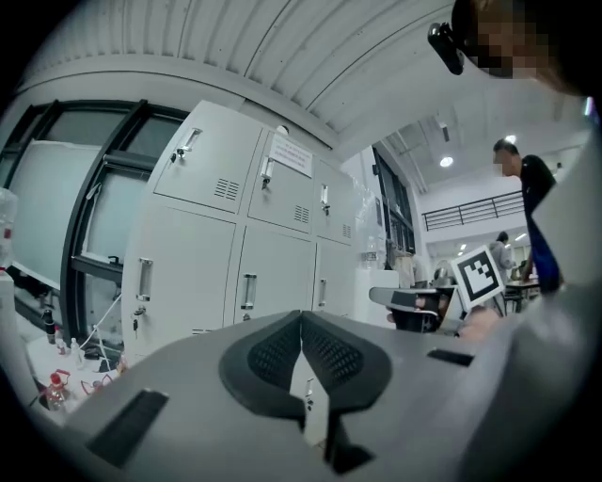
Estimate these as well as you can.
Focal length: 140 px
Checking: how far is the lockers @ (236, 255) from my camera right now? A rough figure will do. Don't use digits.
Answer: forty centimetres
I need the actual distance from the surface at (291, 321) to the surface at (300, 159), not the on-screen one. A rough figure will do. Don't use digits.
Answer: sixty-eight centimetres
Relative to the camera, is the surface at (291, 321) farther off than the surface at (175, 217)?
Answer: no
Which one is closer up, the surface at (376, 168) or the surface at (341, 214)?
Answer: the surface at (341, 214)
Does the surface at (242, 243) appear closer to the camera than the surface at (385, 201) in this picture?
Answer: yes
